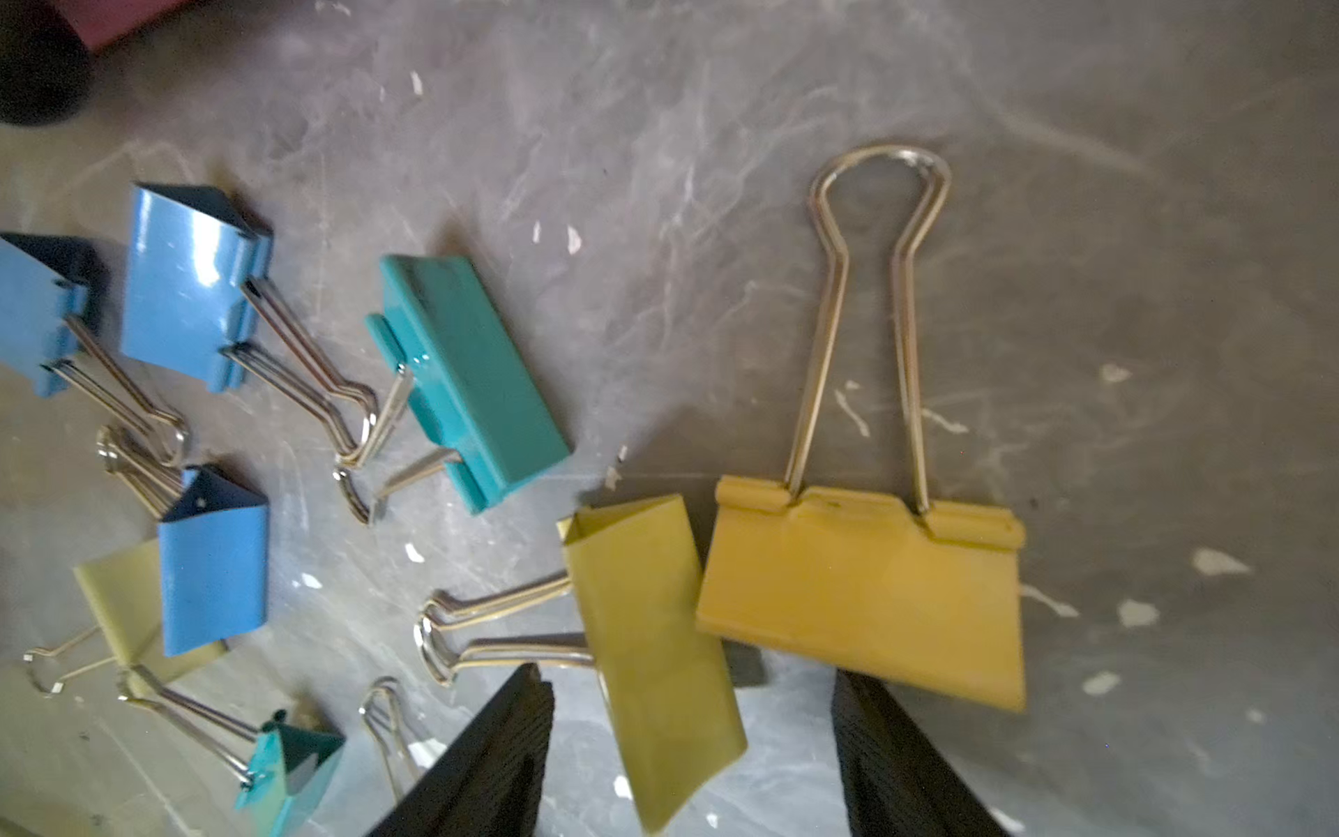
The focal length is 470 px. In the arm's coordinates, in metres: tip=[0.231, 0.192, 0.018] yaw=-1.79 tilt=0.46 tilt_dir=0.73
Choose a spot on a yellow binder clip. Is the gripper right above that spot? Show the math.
Yellow binder clip: at (853, 582)
Going straight down, the gripper lands at: (686, 689)
Offset right in the image ≈ 0.029 m
Offset up in the image ≈ 0.027 m
Image right, in the arm's axes = (cos(yaw), sin(yaw)) = (cos(-1.79), sin(-1.79)) = (-0.217, -0.976)
Image up, in the arm's axes = (-sin(yaw), cos(yaw)) = (0.976, -0.217)
Move = offset right × image right + offset up × image up = 0.029 × (-0.217, -0.976) + 0.027 × (0.976, -0.217) = (0.020, -0.034) m
Target = tip + move = (0.231, 0.192) + (0.020, -0.034) = (0.251, 0.158) m
Length of the move = √(0.020² + (-0.034)²) = 0.039 m
Lined up (within 0.02 m)? 0.039 ≥ 0.02, so no
